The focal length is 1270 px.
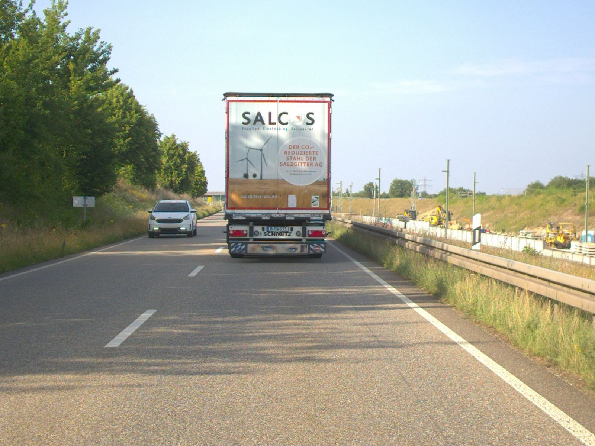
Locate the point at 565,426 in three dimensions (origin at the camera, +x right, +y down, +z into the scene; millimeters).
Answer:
(1849, 1391, 8795)

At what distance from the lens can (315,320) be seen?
1637 cm

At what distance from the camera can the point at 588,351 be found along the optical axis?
11.0 meters

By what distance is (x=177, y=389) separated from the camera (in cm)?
1037

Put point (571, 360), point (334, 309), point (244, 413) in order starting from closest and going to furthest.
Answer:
point (244, 413), point (571, 360), point (334, 309)

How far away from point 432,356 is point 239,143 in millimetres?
17515

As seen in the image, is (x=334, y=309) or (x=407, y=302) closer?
(x=334, y=309)

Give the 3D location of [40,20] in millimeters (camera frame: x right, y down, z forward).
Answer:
(-11789, -9254, 58430)

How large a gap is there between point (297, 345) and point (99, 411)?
15.1 ft

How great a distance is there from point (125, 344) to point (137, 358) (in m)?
1.09

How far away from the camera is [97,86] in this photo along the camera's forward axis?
186 ft

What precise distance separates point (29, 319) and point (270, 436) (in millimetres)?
8686

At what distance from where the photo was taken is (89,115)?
59.2m

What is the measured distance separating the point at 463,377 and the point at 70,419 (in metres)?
3.82

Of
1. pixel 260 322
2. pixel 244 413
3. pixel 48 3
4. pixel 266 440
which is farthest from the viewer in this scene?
pixel 48 3

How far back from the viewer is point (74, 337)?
14.3m

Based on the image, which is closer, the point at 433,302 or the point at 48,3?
the point at 433,302

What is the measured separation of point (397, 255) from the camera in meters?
30.0

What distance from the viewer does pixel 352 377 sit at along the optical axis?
1116 cm

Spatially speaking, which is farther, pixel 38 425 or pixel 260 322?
pixel 260 322

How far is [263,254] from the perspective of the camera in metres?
29.7

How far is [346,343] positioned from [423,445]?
225 inches

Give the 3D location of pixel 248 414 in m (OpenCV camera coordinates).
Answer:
(-0.35, 1.36, 9.14)
